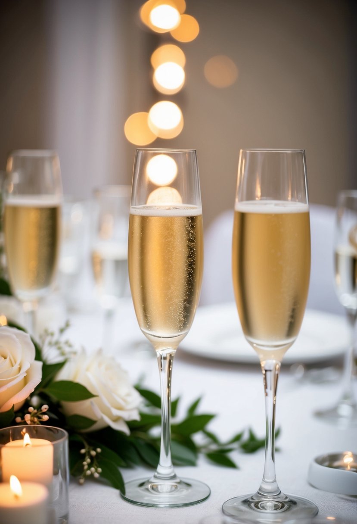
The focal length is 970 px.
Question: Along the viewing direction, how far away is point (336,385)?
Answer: Its depth is about 87 centimetres.

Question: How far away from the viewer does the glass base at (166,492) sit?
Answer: Around 62 centimetres.

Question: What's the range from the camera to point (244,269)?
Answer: It's about 62 centimetres away.

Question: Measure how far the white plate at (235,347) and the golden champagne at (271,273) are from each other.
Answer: Close to 34 centimetres.

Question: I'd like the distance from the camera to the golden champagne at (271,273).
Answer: Roughly 61 centimetres from the viewpoint.

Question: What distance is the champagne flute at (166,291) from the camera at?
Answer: It's roughly 62 centimetres from the lens.

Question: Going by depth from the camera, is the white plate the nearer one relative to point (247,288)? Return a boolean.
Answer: False

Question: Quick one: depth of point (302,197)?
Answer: Looks like 61 centimetres.

